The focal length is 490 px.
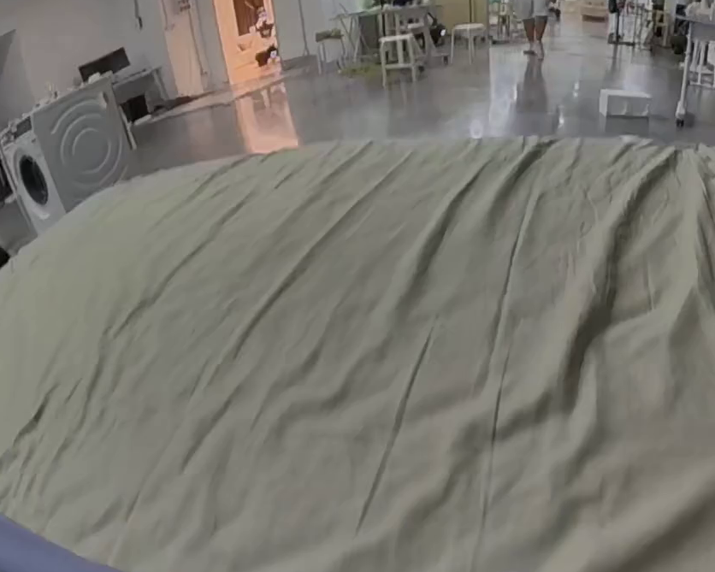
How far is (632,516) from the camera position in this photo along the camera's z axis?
23.8 centimetres

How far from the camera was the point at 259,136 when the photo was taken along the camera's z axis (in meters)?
4.085

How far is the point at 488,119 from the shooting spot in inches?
122.76

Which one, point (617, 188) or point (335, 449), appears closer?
point (335, 449)

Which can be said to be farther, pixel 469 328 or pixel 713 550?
pixel 469 328

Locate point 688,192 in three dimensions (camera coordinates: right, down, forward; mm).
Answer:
(464, -166, 599)

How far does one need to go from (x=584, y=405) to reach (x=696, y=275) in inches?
9.20

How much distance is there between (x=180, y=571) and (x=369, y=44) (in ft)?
22.667

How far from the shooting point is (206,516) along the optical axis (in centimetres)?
33.1

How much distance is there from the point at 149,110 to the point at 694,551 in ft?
27.042

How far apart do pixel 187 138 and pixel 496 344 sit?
516.2 centimetres

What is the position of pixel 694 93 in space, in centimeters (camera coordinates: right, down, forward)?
(266.6, -189.0, 338.9)

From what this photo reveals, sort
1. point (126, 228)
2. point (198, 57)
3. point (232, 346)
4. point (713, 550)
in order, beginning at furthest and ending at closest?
point (198, 57)
point (126, 228)
point (232, 346)
point (713, 550)

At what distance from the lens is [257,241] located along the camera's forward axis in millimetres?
710

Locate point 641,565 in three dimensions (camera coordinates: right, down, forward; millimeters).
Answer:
(158, 158, 209)

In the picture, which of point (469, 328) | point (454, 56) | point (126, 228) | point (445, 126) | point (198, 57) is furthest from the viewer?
point (198, 57)

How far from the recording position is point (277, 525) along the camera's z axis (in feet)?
1.016

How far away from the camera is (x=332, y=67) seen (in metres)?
6.261

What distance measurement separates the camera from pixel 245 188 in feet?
3.117

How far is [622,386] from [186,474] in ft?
1.178

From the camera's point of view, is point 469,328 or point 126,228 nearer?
point 469,328

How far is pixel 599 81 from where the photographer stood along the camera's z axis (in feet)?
12.692

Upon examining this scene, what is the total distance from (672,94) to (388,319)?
13.675 ft
